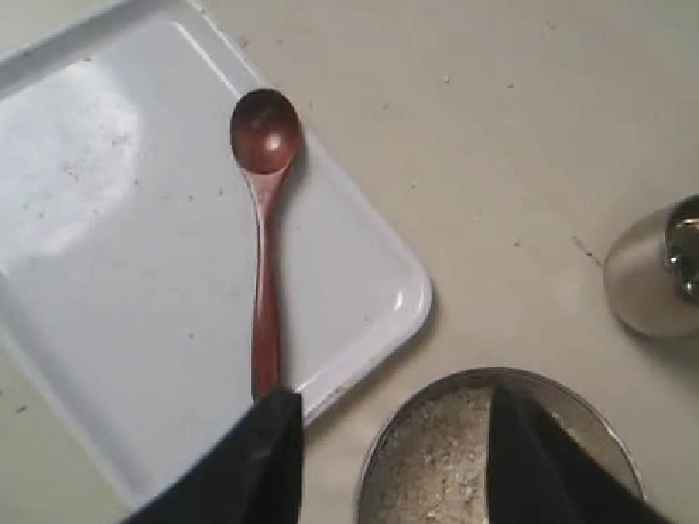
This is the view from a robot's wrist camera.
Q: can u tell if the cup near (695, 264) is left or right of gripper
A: right
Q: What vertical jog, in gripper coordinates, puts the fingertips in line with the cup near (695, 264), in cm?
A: down by 6.9 centimetres
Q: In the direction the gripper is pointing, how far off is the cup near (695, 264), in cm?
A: 25.6 centimetres
